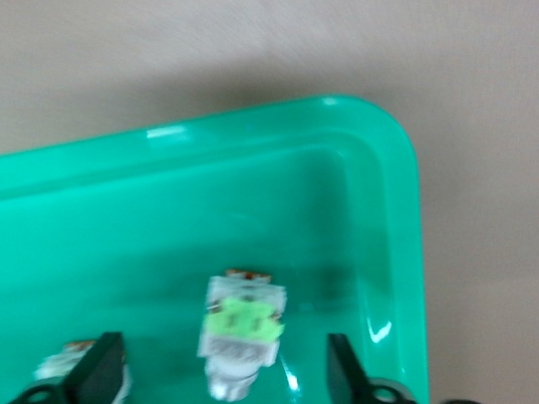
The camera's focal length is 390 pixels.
Question: how much do we shift the wrist sideways to center the fingers on the green tray at (x=398, y=164)
A. 2.8 inches left B. 2.8 inches right
Answer: B

Question: How much distance separates the camera from the green tray at (x=398, y=164)?
A. 3.3 inches B. 6.3 inches
Answer: B

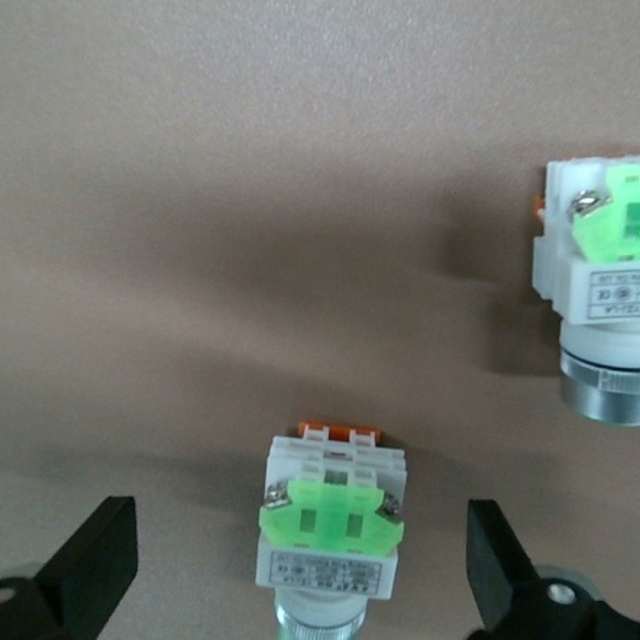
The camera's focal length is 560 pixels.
Question: how much do we shift the wrist sideways to center the fingers on the green switch at (x=329, y=521)
Measure in inches.
Answer: 0.3 inches right.

Question: How much distance separates the camera from the green switch at (x=329, y=521)?
A. 5.6 inches B. 12.2 inches
Answer: A

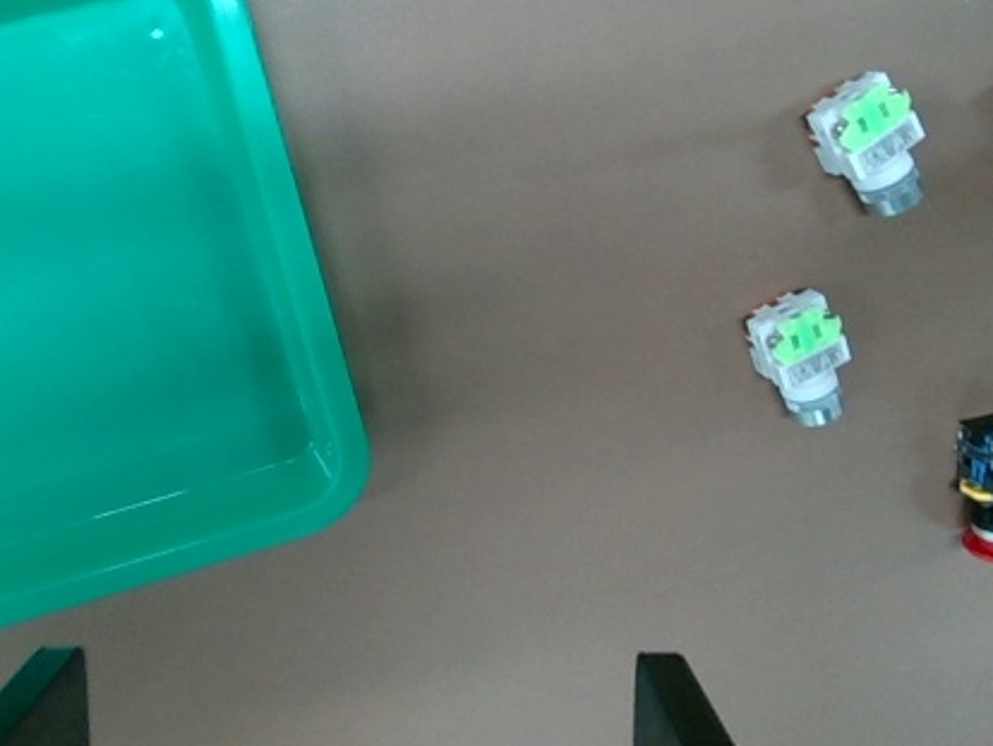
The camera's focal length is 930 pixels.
Question: how much do we shift the wrist sideways to center the fingers on the green tray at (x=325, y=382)
A. 1.3 inches right B. 1.3 inches left
Answer: B

Question: How much distance separates the camera from the green tray?
A. 32.9 inches B. 68.6 inches C. 15.8 inches D. 7.6 inches
Answer: C

